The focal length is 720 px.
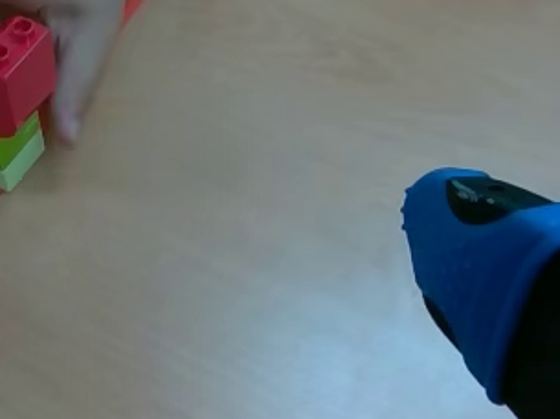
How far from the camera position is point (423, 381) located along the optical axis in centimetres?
33.9

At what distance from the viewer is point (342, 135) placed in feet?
1.323

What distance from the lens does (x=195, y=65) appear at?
412 mm

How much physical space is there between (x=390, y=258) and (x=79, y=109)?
171 millimetres

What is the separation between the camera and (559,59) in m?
0.458

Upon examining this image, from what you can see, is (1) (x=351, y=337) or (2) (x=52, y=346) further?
(1) (x=351, y=337)

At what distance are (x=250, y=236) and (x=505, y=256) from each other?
26.5 cm

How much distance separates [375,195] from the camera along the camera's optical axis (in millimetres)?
386

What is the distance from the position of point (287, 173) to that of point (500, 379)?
283 millimetres

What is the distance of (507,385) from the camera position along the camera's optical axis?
106mm

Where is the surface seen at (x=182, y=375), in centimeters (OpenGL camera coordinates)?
(-4.4, -7.4, -32.1)

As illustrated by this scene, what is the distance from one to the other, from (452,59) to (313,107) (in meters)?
0.097

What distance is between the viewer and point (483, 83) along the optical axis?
0.439 meters

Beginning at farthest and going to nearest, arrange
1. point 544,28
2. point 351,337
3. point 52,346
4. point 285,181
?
point 544,28
point 285,181
point 351,337
point 52,346

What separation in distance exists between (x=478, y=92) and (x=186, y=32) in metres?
0.174

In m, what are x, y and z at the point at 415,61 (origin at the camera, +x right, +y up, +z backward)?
(0.080, 0.088, -0.439)

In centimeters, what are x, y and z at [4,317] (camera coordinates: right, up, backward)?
(-12.6, -5.0, -31.9)

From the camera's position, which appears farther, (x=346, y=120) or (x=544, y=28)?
(x=544, y=28)

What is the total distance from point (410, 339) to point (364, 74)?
16.1 cm

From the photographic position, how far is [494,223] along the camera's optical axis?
102 mm

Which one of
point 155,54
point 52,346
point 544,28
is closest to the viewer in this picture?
point 52,346

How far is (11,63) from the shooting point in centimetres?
28.3

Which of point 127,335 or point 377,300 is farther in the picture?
point 377,300
